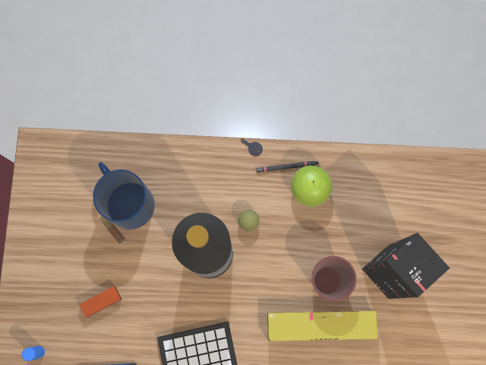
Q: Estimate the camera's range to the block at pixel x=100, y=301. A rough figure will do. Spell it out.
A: one hundred fifteen centimetres
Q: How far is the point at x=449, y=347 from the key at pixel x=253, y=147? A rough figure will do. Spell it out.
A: fifty-one centimetres
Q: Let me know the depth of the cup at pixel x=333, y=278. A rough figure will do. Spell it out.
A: one hundred seventeen centimetres
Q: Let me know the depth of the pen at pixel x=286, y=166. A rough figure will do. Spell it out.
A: one hundred twenty-one centimetres
